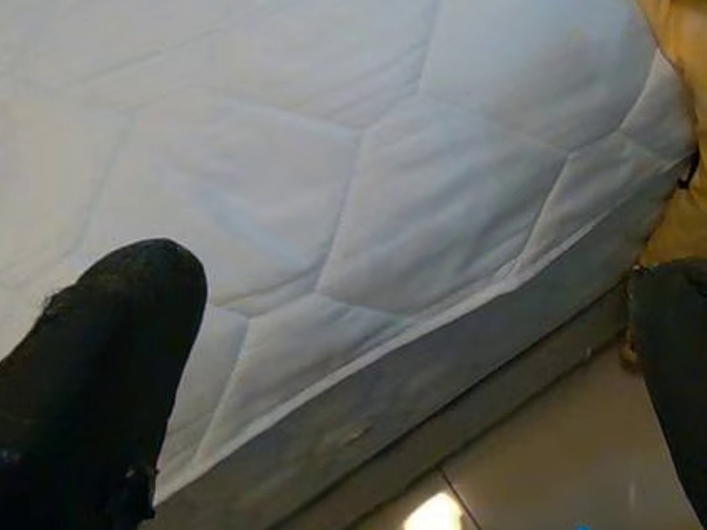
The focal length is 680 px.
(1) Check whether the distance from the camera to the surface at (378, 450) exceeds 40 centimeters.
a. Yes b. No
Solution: a.
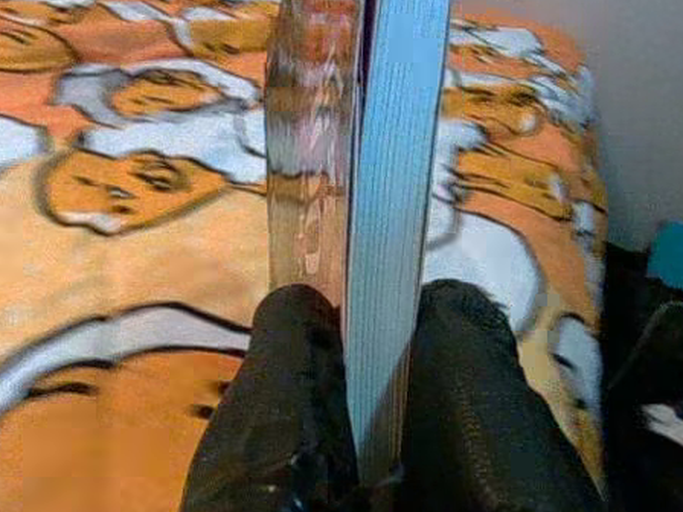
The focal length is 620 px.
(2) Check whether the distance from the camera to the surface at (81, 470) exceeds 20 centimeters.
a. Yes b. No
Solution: a.
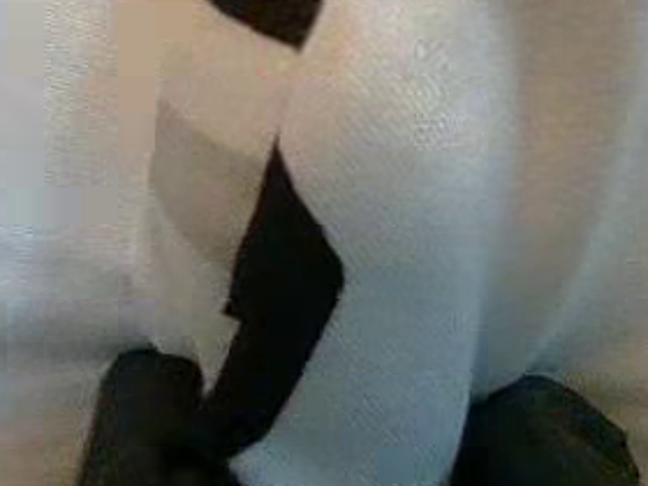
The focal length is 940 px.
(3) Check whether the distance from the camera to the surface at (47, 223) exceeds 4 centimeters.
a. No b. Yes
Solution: b.
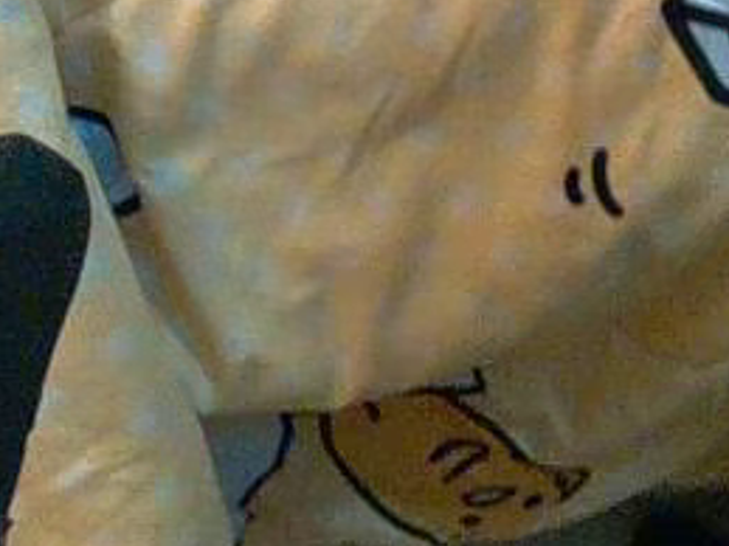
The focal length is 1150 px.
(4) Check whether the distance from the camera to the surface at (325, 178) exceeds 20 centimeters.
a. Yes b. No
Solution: a.
